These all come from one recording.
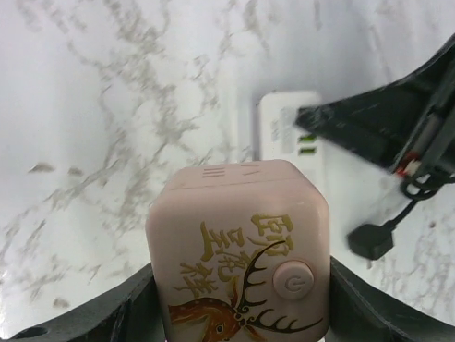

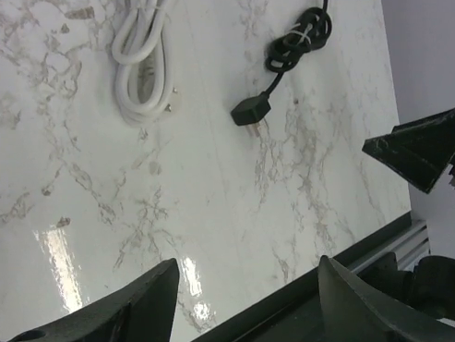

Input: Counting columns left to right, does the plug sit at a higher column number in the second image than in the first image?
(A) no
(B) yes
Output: A
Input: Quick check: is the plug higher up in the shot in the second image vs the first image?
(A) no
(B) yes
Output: B
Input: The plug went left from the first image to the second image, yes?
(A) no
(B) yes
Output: B
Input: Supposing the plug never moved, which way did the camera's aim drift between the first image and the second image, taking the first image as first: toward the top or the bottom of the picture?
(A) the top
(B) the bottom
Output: B
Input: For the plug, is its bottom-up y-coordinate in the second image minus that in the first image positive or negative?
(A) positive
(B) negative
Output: A
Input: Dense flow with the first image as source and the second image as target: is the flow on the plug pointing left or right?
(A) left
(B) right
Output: A
